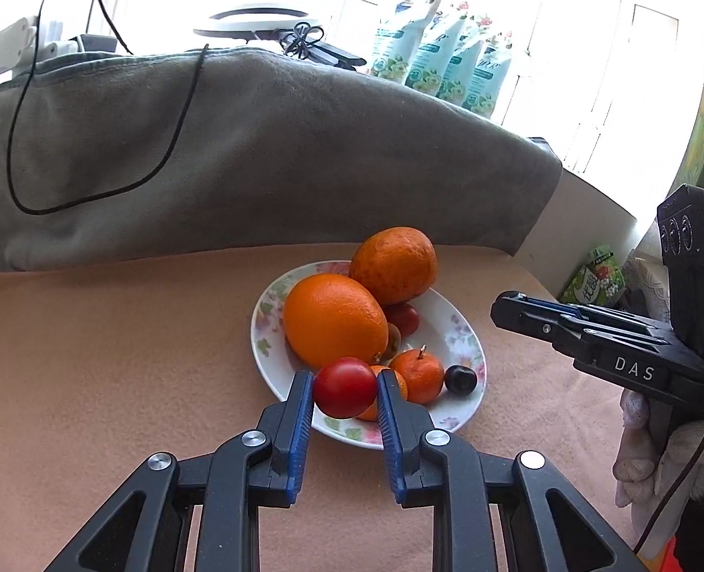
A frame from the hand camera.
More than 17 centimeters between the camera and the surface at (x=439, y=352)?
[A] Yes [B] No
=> [A] Yes
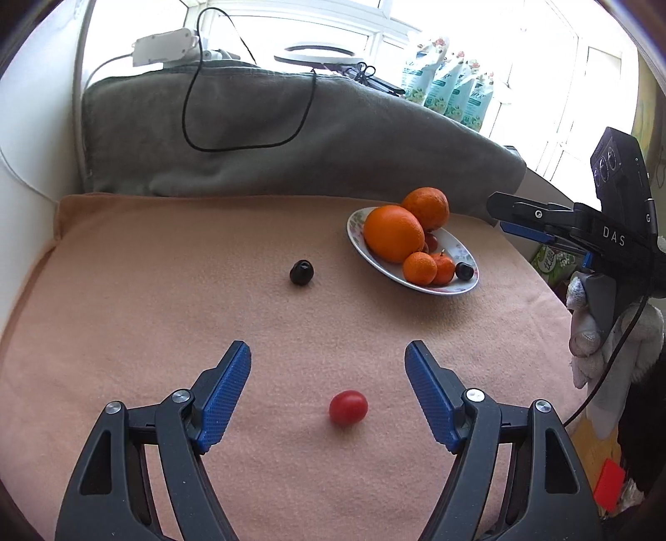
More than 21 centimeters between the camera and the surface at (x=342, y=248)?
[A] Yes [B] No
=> [A] Yes
